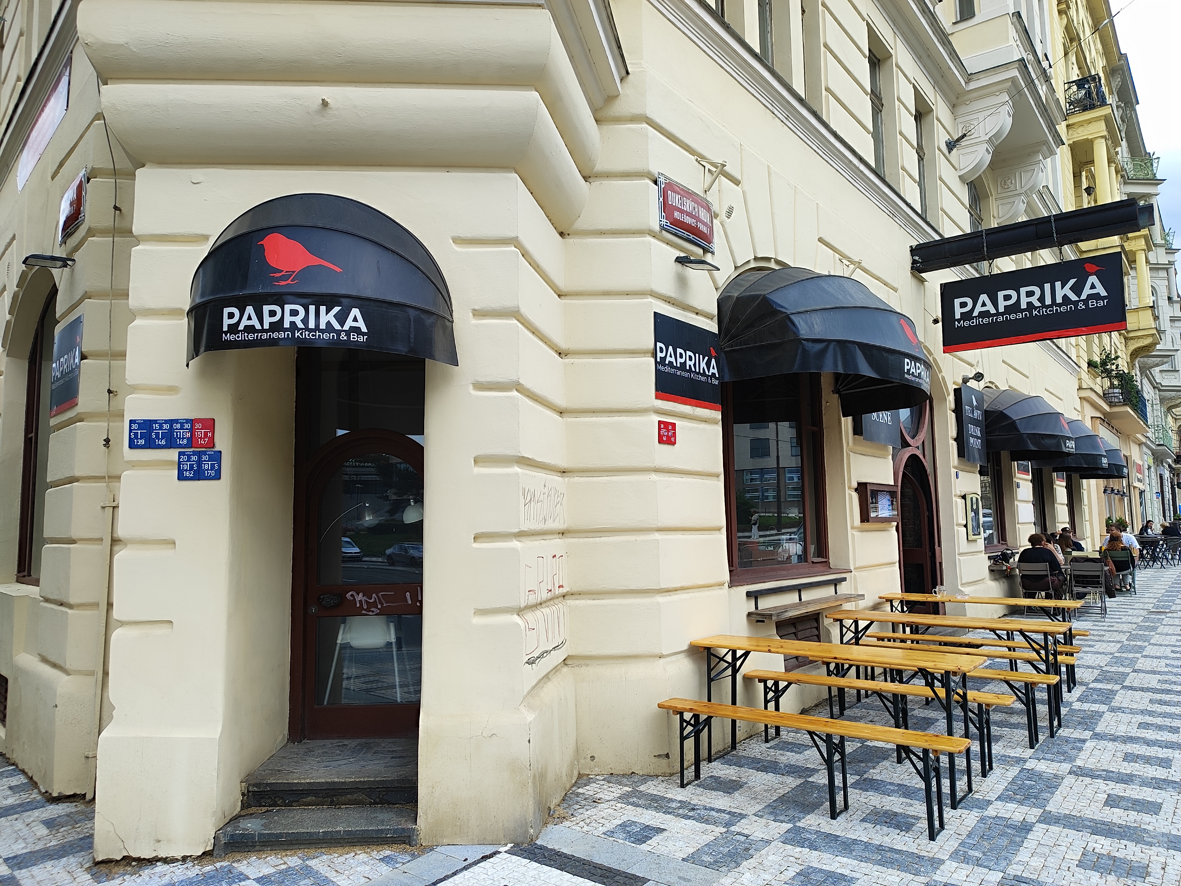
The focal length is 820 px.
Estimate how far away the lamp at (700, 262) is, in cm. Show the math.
Edges: (674, 258), (720, 269)
Real size ≈ 32.8 cm
Apparent size = sqrt((720 - 674)^2 + (269 - 258)^2) = 47 px
Depth = focal length * real size / apparent size = 820 * 32.8 / 47 = 572.3 cm
